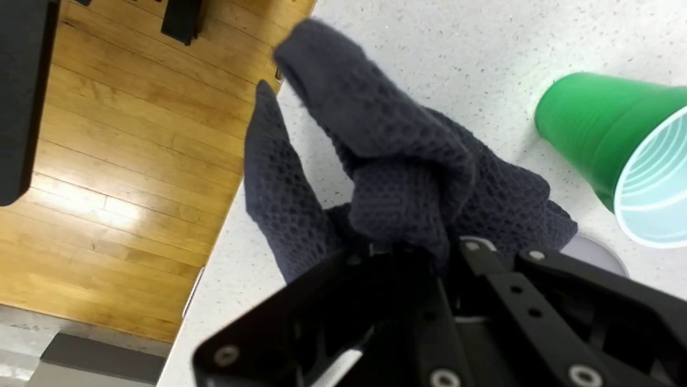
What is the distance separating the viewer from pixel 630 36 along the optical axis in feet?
0.934

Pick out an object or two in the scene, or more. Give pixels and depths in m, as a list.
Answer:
- green cup (601, 128): 0.225 m
- cloth (386, 128): 0.117 m

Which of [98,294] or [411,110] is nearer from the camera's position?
[411,110]

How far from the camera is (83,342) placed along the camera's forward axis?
1497mm

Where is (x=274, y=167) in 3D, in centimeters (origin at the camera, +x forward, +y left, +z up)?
(14.1, 2.6, 0.8)

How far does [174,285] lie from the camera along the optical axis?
1.440m

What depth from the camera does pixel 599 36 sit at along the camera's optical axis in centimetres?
28.3

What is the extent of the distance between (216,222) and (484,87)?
1.192m

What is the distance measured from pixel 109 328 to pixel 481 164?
69.02 inches

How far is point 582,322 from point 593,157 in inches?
5.96

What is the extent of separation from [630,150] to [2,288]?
6.025 feet

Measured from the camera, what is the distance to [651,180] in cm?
26.2

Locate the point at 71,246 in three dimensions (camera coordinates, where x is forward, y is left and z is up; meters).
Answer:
(1.325, 0.933, -0.196)

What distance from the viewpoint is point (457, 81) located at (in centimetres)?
28.9

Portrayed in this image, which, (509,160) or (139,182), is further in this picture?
(139,182)

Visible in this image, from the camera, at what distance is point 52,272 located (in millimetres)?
1368

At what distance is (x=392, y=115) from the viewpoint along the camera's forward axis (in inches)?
4.58

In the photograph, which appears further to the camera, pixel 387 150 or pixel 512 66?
pixel 512 66
